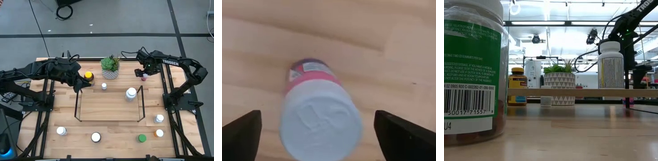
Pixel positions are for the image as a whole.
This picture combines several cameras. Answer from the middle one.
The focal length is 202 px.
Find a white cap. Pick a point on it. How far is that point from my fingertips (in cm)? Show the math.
Where the fingertips would meet: pixel (321, 118), depth ≈ 10.9 cm
White cap: pixel (320, 122), depth ≈ 9.8 cm
Forward = object depth − fingertip depth = 9.8 − 10.9 = -1.1 cm
Right of the fingertips ≈ -0.1 cm
Down from the fingertips ≈ 0.0 cm
Total distance = √(forward² + right² + down²) = √((-1.1)² + (-0.1)² + 0.0²) = 1.1 cm
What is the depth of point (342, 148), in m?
0.100
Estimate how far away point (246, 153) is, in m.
0.084
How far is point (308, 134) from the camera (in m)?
0.098
